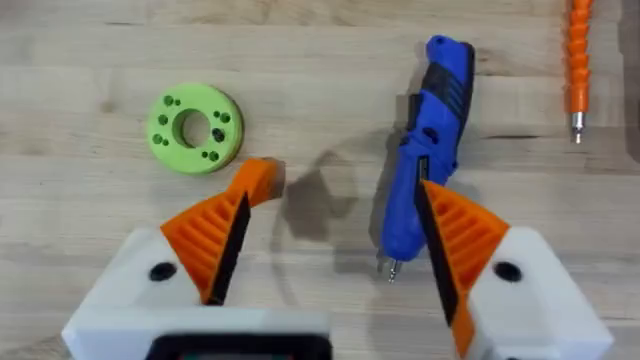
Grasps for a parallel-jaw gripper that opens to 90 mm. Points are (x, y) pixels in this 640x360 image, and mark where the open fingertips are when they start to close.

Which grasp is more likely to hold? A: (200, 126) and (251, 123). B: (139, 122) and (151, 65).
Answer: A

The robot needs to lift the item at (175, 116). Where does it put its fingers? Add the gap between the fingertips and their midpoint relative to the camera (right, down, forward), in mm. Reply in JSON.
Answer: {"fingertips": [[196, 131], [205, 73]], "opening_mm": 58, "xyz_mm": [-124, -72, 365]}

